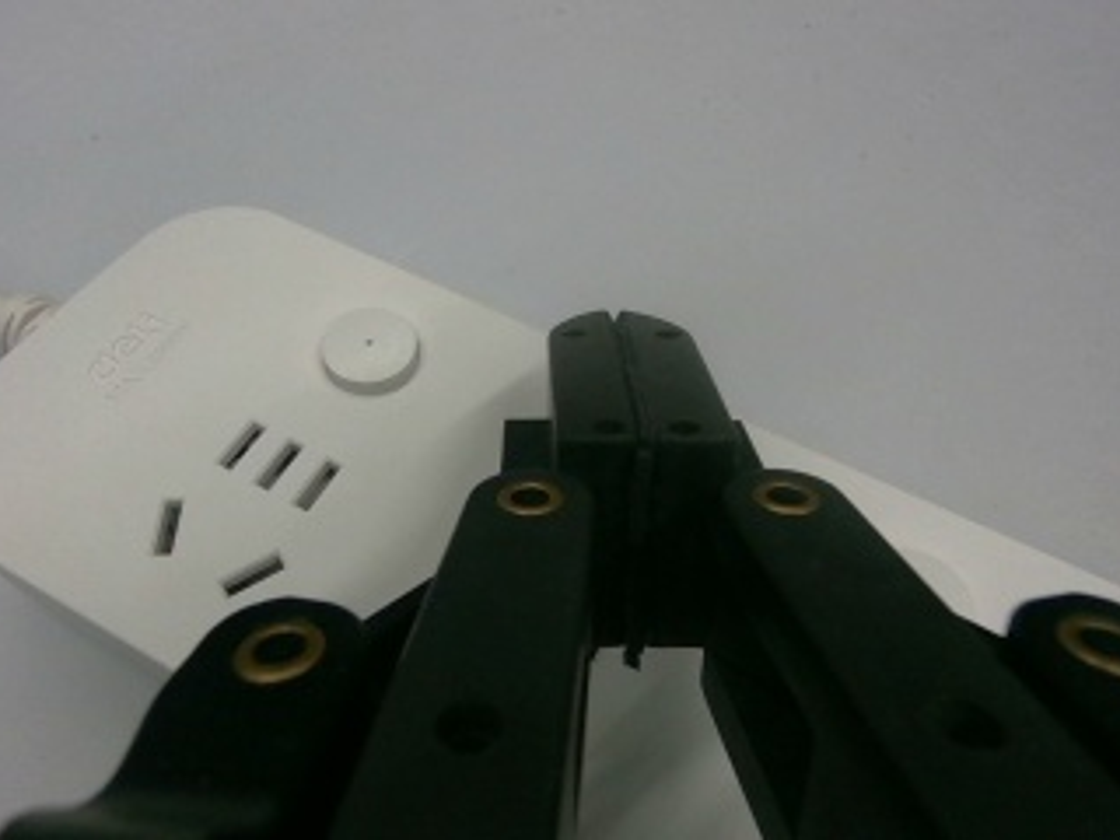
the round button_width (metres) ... 0.014
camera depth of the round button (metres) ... 0.114
